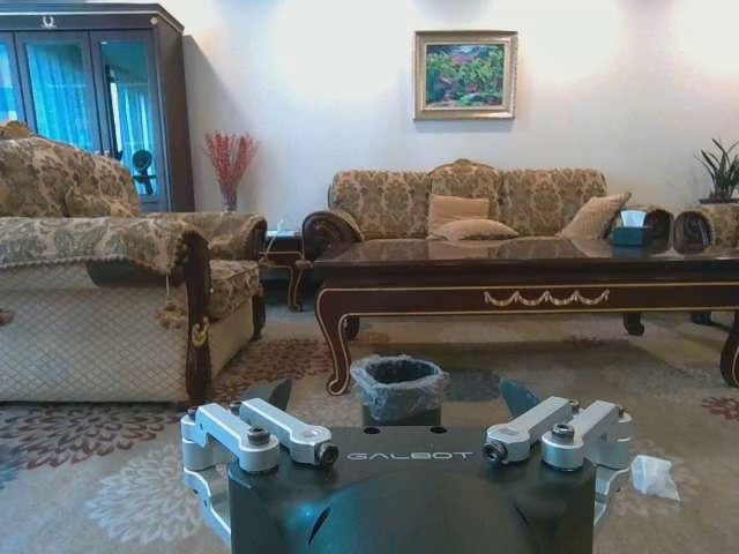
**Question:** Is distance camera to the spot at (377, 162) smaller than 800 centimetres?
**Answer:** yes

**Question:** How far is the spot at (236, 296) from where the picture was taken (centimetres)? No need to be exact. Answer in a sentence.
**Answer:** It's roughly 186 centimetres from the lens.

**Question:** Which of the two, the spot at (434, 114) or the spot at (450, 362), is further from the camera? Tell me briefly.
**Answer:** The spot at (434, 114).

